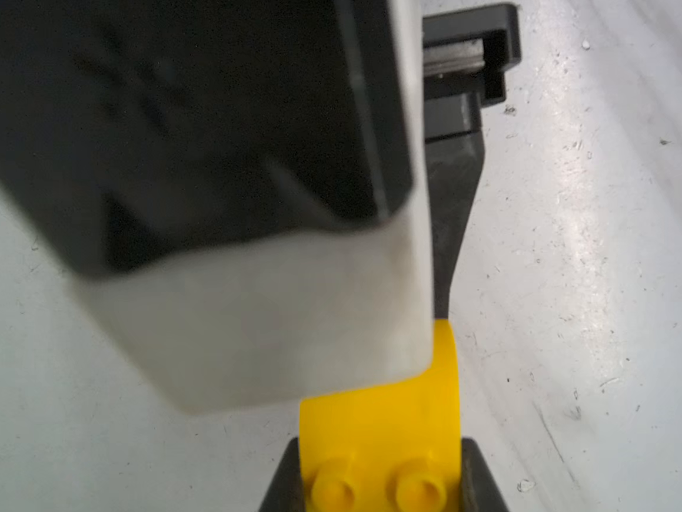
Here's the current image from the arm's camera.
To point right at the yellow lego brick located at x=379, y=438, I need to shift 0.003 meters left and 0.022 meters up.
